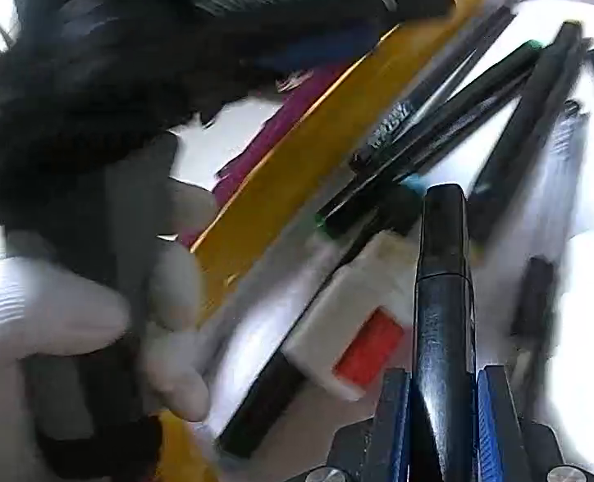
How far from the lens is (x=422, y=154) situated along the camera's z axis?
225 millimetres

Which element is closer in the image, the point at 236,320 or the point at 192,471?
the point at 192,471

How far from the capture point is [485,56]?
24.8cm

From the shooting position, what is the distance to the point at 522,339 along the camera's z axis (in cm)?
14.8

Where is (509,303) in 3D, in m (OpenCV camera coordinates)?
(0.073, 0.022, 0.163)

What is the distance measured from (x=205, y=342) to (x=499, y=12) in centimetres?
24.7

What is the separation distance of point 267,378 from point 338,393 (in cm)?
3.9

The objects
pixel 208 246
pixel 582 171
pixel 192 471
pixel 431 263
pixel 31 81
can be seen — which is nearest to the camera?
pixel 31 81

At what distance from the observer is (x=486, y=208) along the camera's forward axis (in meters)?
0.180

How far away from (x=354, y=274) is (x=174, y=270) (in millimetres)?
61

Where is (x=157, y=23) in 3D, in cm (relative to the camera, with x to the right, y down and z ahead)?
(-3.3, -4.6, 9.9)

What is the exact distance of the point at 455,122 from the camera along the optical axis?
22.1 cm

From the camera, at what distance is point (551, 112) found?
19.2 cm

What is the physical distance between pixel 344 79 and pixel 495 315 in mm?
138

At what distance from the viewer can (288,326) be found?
0.225m

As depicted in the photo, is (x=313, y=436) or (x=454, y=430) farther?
(x=313, y=436)

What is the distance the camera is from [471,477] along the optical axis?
0.100 m

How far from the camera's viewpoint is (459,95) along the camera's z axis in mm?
223

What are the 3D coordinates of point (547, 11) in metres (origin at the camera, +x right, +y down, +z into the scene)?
(0.134, -0.134, 0.239)

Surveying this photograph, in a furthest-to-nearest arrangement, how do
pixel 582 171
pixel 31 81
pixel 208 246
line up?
pixel 208 246, pixel 582 171, pixel 31 81

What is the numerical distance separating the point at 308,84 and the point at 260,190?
139mm

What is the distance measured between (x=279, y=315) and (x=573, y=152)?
14.8 centimetres
